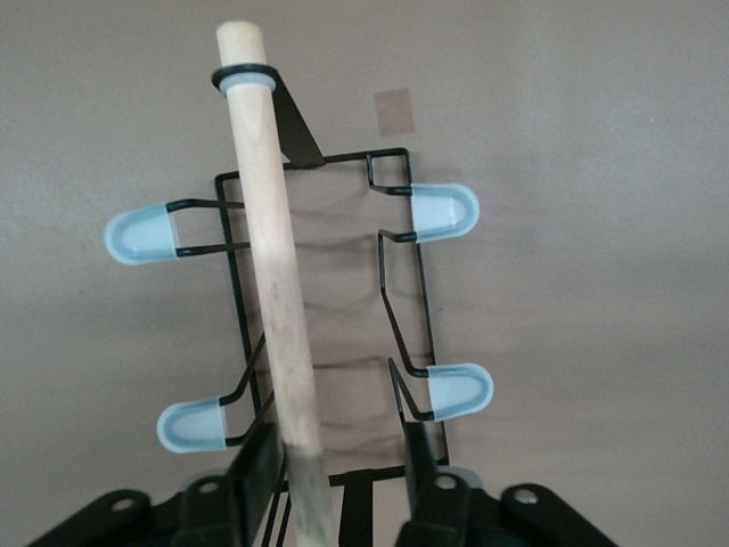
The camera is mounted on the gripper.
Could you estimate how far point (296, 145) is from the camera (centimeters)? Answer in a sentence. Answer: The distance between the lens and point (296, 145) is 22 cm.
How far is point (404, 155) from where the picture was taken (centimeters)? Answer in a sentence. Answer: Relative to the camera, point (404, 155) sits at a depth of 30 cm.
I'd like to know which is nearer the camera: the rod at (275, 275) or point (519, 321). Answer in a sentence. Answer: Between the rod at (275, 275) and point (519, 321), the one that comes first in depth is the rod at (275, 275).
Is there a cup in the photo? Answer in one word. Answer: No
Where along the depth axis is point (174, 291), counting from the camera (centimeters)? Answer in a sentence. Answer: The camera's distance to point (174, 291) comes out to 31 cm.
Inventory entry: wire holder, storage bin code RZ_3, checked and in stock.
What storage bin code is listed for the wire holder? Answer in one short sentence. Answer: The storage bin code is RZ_3.
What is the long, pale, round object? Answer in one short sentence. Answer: It is a wooden rod.
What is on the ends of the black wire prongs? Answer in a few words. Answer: Light blue caps
